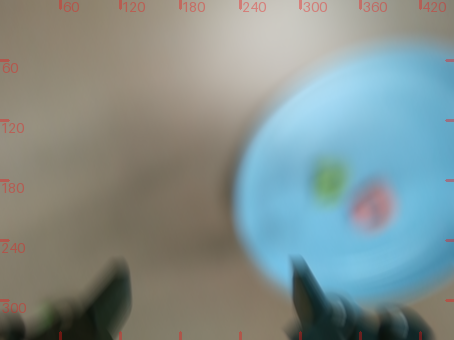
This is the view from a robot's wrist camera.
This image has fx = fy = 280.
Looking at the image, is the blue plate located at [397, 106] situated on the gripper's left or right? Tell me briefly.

I'm going with right.

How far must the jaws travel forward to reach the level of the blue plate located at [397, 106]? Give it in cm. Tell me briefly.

Close to 4.1 cm.

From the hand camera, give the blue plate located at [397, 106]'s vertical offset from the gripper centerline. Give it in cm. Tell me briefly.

Roughly 10.2 cm up.

